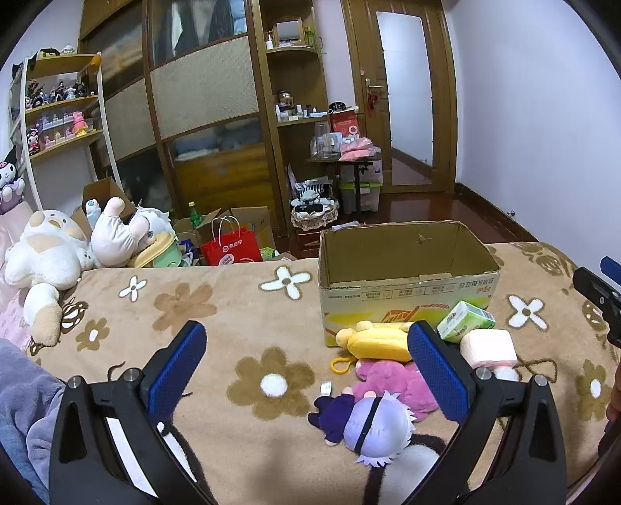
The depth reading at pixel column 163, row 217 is 37.0 in.
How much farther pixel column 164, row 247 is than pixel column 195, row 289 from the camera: 11.4 in.
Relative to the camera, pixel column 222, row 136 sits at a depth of 49.0 in.
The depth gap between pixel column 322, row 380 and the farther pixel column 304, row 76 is 35.5 in.
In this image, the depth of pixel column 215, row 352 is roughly 12.9 in.
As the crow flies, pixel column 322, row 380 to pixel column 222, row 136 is 55.0 in.
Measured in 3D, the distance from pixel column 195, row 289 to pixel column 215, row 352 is 7.2 in.
